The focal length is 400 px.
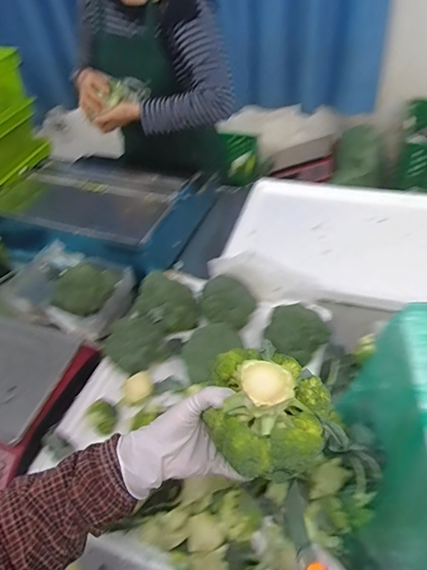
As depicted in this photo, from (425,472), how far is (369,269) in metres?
0.568

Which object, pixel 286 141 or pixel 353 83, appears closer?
pixel 353 83

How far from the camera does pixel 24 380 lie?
703 mm

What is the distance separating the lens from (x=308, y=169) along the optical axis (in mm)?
1709

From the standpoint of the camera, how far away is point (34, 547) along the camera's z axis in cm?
37.7

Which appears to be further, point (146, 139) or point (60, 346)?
point (146, 139)

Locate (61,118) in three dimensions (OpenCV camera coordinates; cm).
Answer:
(-73.2, -80.0, 193.1)

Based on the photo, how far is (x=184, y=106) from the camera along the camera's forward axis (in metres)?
1.009

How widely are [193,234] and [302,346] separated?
1.670 feet

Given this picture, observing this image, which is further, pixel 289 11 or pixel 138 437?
pixel 289 11

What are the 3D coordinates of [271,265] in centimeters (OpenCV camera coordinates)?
(12.5, -4.3, 86.7)

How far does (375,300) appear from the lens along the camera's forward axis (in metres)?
0.858

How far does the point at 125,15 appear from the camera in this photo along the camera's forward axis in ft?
3.290

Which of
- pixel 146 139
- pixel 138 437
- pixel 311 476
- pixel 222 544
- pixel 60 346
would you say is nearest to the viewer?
pixel 138 437

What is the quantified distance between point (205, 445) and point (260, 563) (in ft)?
0.831

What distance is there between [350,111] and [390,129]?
19.2 cm

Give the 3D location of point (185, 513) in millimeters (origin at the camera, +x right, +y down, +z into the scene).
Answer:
(-40, 320, 562)

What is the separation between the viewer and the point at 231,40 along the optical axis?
1.620 metres

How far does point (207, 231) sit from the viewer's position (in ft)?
3.893

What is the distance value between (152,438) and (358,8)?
1.711m

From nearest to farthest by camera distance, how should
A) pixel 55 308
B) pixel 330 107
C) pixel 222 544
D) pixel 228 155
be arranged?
pixel 222 544, pixel 55 308, pixel 330 107, pixel 228 155

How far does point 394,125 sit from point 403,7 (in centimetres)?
42.9

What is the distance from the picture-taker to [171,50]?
0.988 metres
